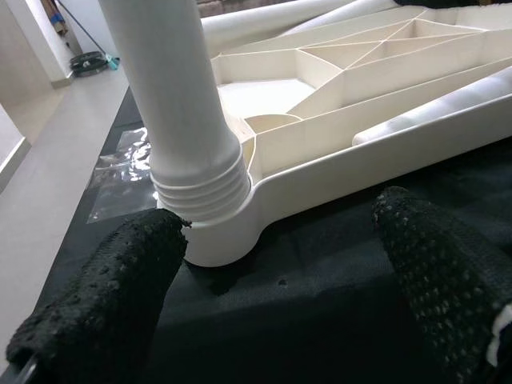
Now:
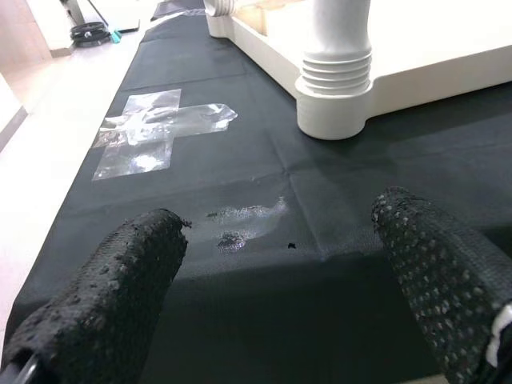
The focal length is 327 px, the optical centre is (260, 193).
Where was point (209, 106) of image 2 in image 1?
hidden
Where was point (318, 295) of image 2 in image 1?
[311, 332]
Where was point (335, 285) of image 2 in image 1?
[328, 321]
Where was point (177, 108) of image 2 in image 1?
hidden
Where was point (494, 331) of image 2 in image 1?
on the gripper
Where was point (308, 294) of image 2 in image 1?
[301, 332]
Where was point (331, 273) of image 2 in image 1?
[323, 309]
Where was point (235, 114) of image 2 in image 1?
hidden
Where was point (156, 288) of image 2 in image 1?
on the gripper
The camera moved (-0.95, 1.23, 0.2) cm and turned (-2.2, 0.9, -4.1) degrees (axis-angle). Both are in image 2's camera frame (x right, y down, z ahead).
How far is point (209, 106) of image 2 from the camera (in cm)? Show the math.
Same point in image 1: hidden, so can't triangulate
Estimated depth ≈ 29.0 cm
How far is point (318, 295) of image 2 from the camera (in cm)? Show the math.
Same point in image 1: (311, 332)
Lens distortion: small
Corrected for the turn = (311, 332) rotated by (2.2, -0.9, 4.1) degrees = (296, 320)
Parallax in y = 320 − 295 = 25 px
Pixels from centre = 320 − 193 = 127 px
Depth = (focal length × move down − pixels from centre × move ahead) / parallax = (327 × 1.23 − 127 × 0.2) / 25 = (402.21 − 25.4) / 25 = 376.81 / 25 = 15.1 cm
